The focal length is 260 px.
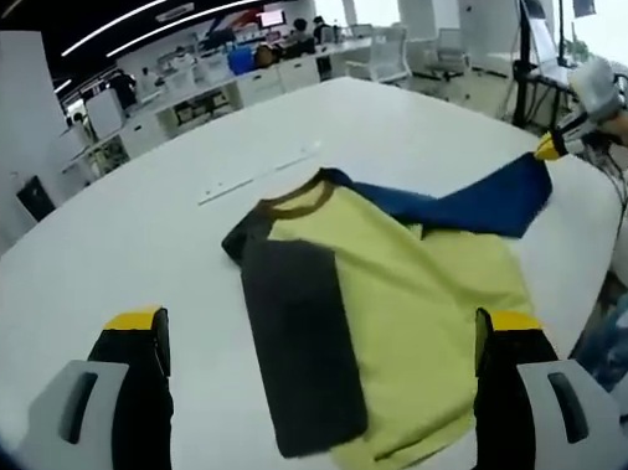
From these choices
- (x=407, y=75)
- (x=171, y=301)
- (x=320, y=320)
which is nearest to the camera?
(x=320, y=320)

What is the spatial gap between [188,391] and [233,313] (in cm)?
11.8

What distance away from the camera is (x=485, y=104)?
239.2 centimetres

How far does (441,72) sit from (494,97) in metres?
0.82

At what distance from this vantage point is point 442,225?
32.1cm

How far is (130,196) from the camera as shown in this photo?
61.0cm

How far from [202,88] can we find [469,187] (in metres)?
2.31

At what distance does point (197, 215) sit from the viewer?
47.3cm

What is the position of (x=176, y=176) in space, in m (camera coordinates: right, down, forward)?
(-0.370, -0.147, 0.625)

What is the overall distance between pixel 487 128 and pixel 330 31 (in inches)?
151.89

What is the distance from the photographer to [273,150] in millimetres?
600

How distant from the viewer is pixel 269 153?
1.955ft

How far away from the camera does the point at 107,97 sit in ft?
4.92

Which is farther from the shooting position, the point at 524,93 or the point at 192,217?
the point at 524,93

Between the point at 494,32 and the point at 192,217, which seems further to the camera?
the point at 494,32

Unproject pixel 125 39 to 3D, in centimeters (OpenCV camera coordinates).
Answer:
(-479.6, -463.2, 384.0)

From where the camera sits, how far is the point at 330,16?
568.4cm

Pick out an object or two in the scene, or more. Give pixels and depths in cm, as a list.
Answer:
- brown collar (298, 205): 42.4 cm
- white table (423, 149): 48.1 cm
- yellow shirt (423, 324): 24.2 cm
